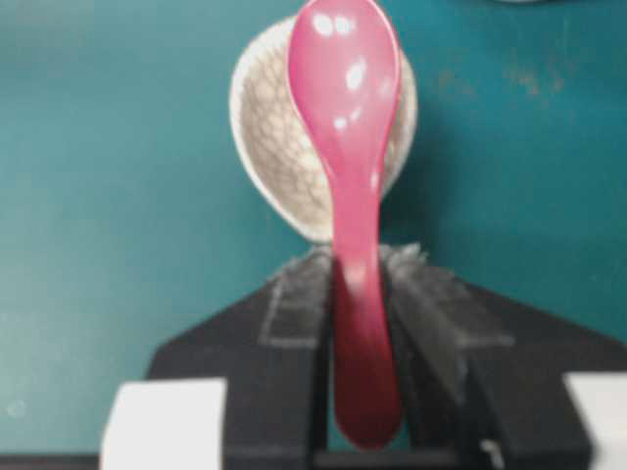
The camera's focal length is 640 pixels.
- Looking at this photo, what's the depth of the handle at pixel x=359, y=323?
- 158mm
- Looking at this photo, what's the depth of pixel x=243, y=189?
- 231mm
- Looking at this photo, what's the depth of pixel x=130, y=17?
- 276mm
